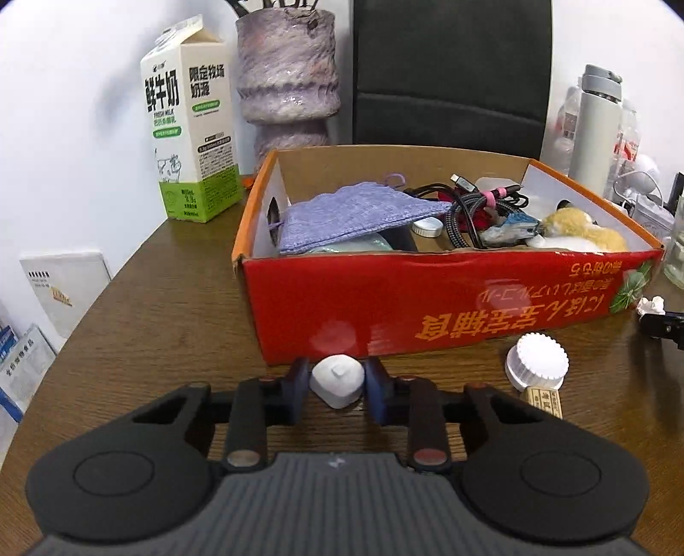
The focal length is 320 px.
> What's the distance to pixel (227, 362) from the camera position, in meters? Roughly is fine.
0.18
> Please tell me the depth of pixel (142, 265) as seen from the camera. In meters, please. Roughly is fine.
0.27
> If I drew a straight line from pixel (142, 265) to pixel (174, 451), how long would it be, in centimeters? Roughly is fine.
27
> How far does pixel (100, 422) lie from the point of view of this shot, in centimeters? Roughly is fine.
14
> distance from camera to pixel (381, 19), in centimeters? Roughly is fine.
27
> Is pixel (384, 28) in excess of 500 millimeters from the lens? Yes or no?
no
